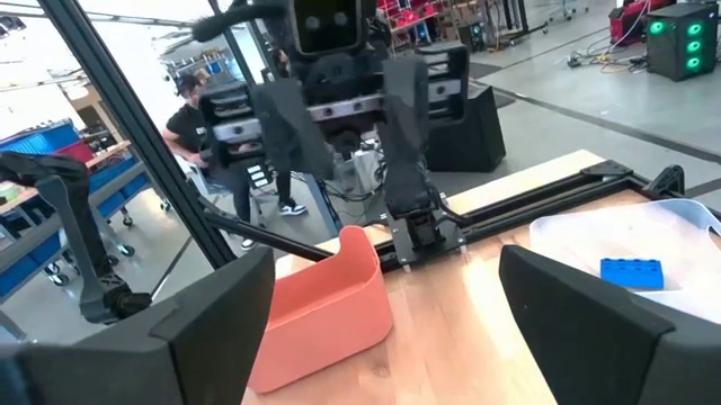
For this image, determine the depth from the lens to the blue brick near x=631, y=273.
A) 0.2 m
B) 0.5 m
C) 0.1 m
B
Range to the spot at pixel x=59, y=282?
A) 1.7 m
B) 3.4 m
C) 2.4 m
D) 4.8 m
B
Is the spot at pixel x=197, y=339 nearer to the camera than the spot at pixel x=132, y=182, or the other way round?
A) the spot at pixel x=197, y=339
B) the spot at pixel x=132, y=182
A
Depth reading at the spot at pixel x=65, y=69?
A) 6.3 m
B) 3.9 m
B
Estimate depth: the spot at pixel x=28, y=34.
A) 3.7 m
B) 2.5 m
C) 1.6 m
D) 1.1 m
A
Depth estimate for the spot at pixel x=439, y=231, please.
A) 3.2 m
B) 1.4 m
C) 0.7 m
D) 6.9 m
C
